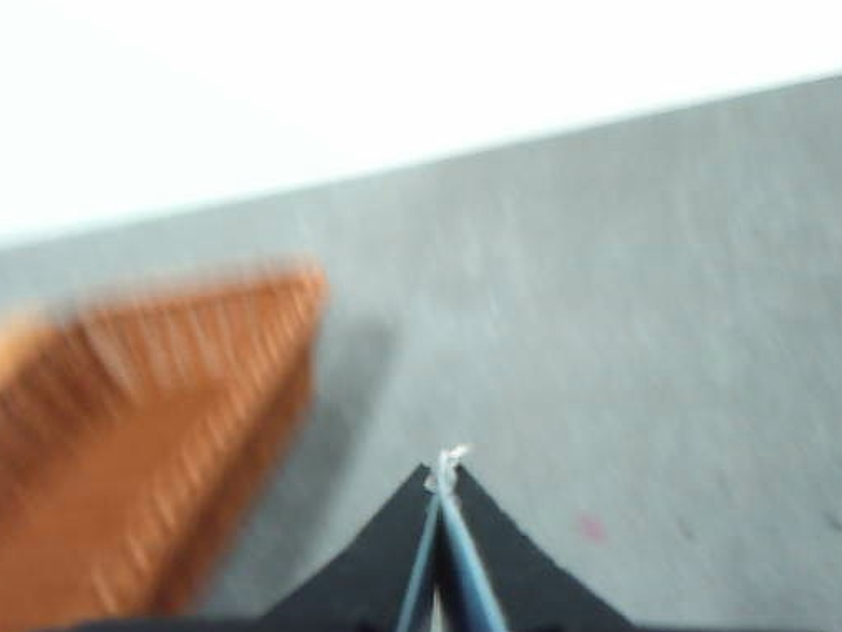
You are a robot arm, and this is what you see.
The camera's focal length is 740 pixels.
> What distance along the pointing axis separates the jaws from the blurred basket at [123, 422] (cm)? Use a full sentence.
The fingertips would come level with the blurred basket at [123, 422] after a forward move of 30.3 centimetres.
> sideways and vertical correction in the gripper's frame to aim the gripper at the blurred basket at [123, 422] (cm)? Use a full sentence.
To center the blurred basket at [123, 422] on the tool axis, the gripper moves 20.3 centimetres left and 14.9 centimetres down.
